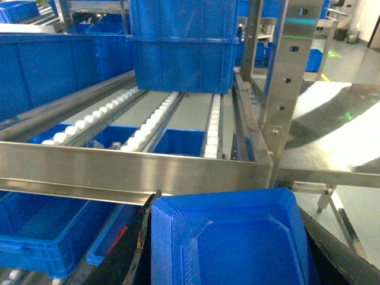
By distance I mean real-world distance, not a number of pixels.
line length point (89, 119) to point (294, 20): 462 millimeters.
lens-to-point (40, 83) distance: 570 millimeters.
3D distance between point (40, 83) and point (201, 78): 452 millimeters.
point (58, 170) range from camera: 397 millimeters.
